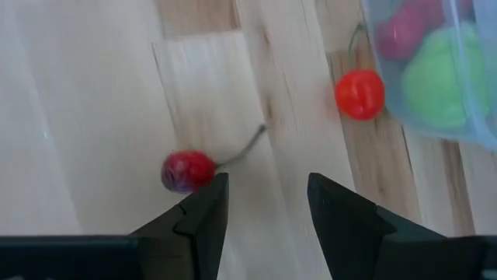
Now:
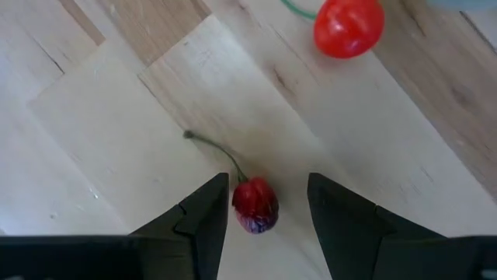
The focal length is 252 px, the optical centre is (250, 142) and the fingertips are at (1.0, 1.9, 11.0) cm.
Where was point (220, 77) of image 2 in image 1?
[222, 83]
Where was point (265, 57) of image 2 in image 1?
[265, 87]
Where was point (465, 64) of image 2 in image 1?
[392, 166]
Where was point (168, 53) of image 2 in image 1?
[189, 39]
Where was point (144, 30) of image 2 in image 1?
[177, 5]
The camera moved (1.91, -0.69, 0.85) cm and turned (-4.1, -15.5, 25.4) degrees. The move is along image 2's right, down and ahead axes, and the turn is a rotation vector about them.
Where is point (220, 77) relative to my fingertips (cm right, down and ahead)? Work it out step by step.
In image 1: (222, 83)
Lens distortion: small
With the camera's turn undone = (222, 83) rotated by (4.1, 15.5, -25.4) degrees = (261, 68)
Shift in x = 261 - 220 = 41 px
Pixels from centre = 261 - 250 = 11 px
Depth = (focal length * move right - pixels from centre * move ahead) / shift = (252 * 1.91 - 11 * 0.85) / 41 = (481.32 - 9.35) / 41 = 471.97 / 41 = 11.5 cm
Right of the camera = (x - centre x) * depth / focal length = (220 - 250) * 11.5 / 252 = -1.4 cm
Down from the camera = (y - centre y) * depth / focal length = (77 - 142) * 11.5 / 252 = -3.0 cm
From the fingertips = (right, down, depth) - fingertips = (-1.4, -3.0, 11.5) - (1.0, 1.9, 11.0) = (-2.4, -4.9, 0.5) cm
Would the fingertips close on that exact spot? no
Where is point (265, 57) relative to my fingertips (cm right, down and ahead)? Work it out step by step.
In image 1: (265, 87)
Lens distortion: small
With the camera's turn undone = (265, 87) rotated by (4.1, 15.5, -25.4) degrees = (303, 49)
Shift in x = 303 - 265 = 38 px
Pixels from centre = 303 - 250 = 53 px
Depth = (focal length * move right - pixels from centre * move ahead) / shift = (252 * 1.91 - 53 * 0.85) / 38 = (481.32 - 45.05) / 38 = 436.27 / 38 = 11.5 cm
Right of the camera = (x - centre x) * depth / focal length = (265 - 250) * 11.5 / 252 = 0.7 cm
Down from the camera = (y - centre y) * depth / focal length = (57 - 142) * 11.5 / 252 = -3.9 cm
From the fingertips = (right, down, depth) - fingertips = (0.7, -3.9, 11.5) - (1.0, 1.9, 11.0) = (-0.3, -5.8, 0.5) cm
Would the fingertips close on that exact spot? no
